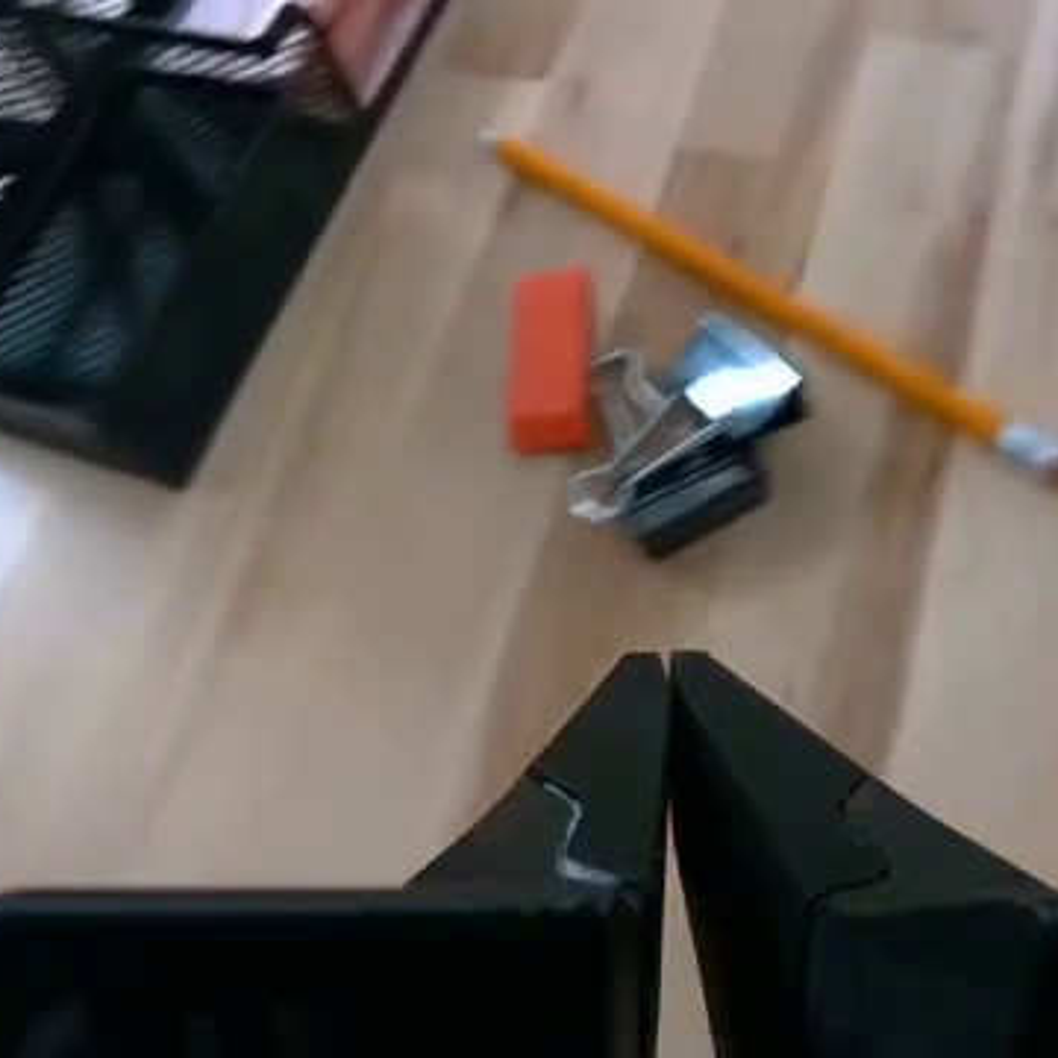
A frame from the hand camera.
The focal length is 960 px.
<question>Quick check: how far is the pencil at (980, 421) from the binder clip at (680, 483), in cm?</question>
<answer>~6.7 cm</answer>
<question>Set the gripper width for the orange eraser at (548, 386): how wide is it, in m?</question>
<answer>~0.019 m</answer>
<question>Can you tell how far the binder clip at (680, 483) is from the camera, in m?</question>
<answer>~0.213 m</answer>
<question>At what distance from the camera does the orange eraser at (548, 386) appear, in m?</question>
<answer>~0.228 m</answer>
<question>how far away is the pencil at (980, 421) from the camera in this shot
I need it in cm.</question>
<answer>~20.9 cm</answer>
